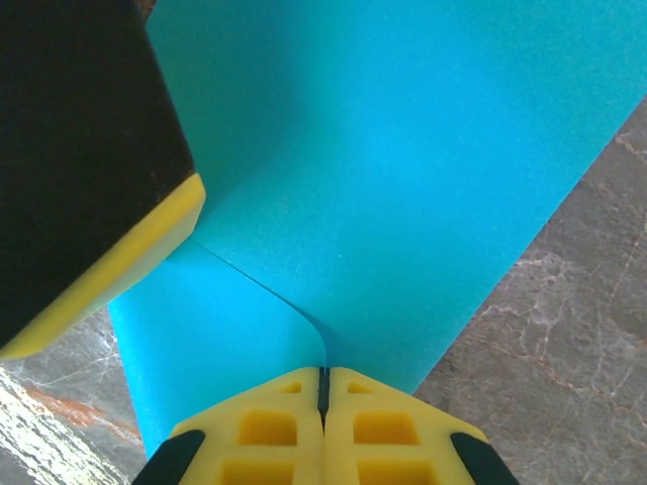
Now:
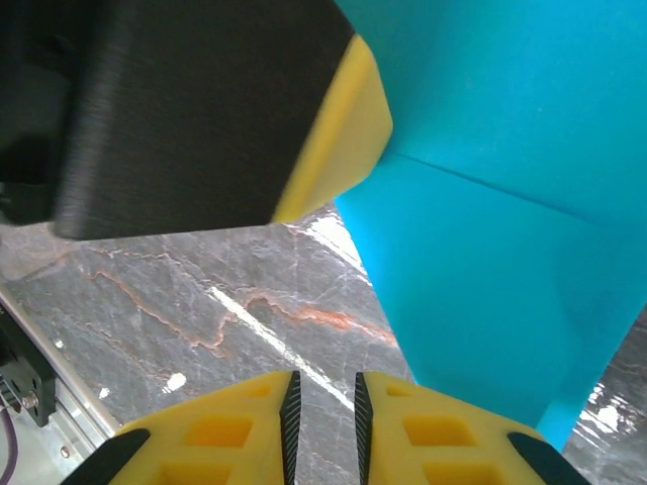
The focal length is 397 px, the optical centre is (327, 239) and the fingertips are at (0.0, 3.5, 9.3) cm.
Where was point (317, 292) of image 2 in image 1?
[57, 373]
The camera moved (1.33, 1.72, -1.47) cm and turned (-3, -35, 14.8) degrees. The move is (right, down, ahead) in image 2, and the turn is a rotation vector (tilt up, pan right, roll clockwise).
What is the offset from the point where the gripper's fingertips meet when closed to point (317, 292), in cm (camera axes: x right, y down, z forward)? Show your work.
Match in image 1: (57, 373)
Lens distortion: small
Corrected for the turn = (57, 373) rotated by (3, 35, -14.8) degrees = (364, 356)
Disparity in y = 356 - 292 = 64 px
Pixels from centre = 356 - 239 = 117 px
Depth = (focal length * move down - pixels from centre * move ahead) / disparity = (397 * 1.72 - 117 * (-1.47)) / 64 = (682.84 - (-171.99)) / 64 = 854.83 / 64 = 13.4 cm
Right of the camera = (x - centre x) * depth / focal length = (317 - 327) * 13.4 / 397 = -0.3 cm
Down from the camera = (y - centre y) * depth / focal length = (292 - 239) * 13.4 / 397 = 1.8 cm
From the fingertips = (right, down, depth) - fingertips = (-0.3, 1.8, 13.4) - (0.0, 3.5, 9.3) = (-0.3, -1.7, 4.1) cm
Between the fingers? no
